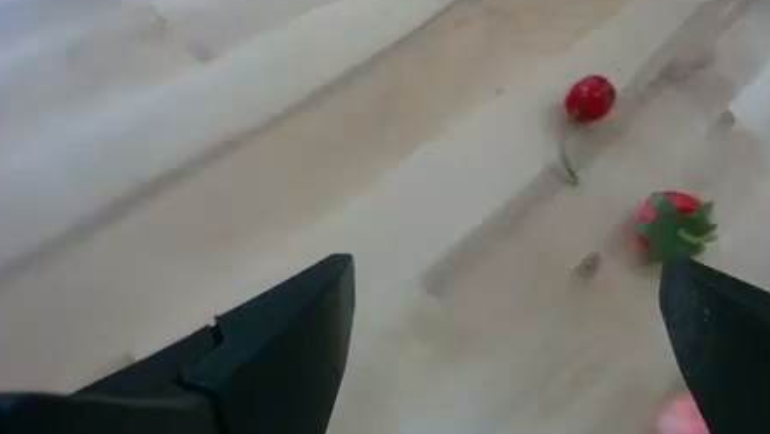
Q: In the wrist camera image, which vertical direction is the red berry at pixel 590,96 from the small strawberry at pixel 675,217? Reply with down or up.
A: up
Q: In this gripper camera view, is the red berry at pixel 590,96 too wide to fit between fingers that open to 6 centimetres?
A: No.
